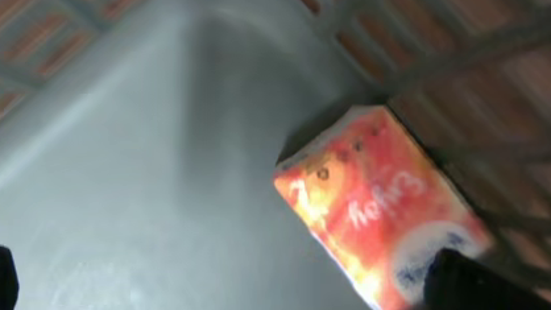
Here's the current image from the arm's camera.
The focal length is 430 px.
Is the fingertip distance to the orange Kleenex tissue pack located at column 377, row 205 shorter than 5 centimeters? nope
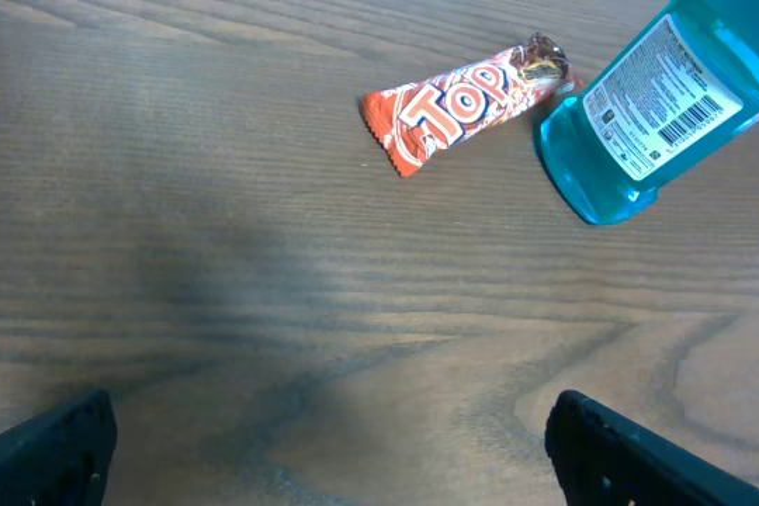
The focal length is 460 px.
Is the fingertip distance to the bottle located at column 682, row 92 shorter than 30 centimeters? yep
